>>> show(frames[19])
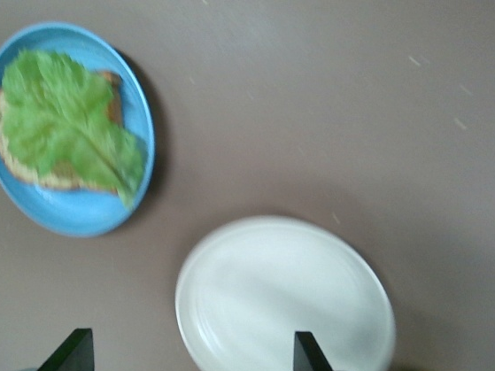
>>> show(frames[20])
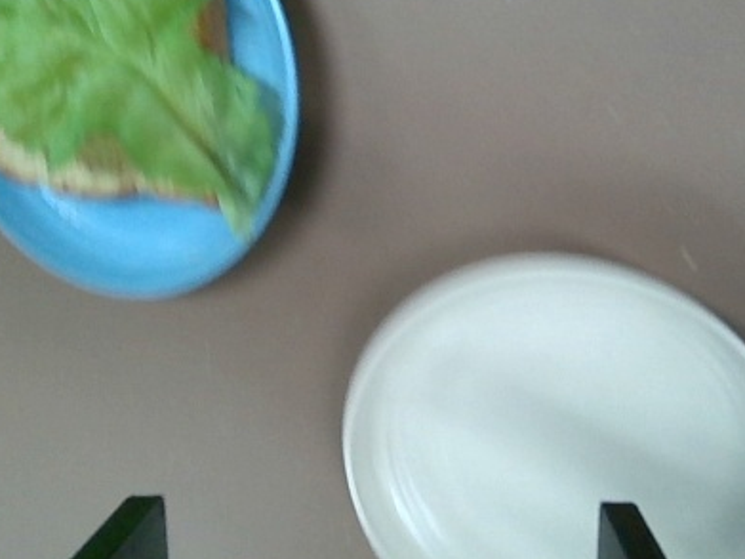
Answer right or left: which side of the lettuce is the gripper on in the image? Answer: Right.
